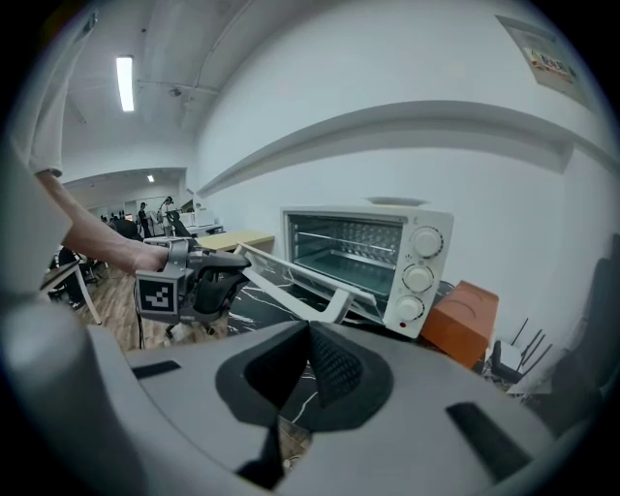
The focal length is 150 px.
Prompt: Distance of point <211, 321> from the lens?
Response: 185 millimetres

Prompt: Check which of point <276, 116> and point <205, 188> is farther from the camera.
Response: point <205, 188>

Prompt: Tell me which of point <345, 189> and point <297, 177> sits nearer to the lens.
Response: point <345, 189>

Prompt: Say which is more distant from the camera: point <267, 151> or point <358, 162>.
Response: point <267, 151>

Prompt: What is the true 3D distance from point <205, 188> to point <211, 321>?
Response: 3143 millimetres

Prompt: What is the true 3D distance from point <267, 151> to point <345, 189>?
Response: 782 millimetres

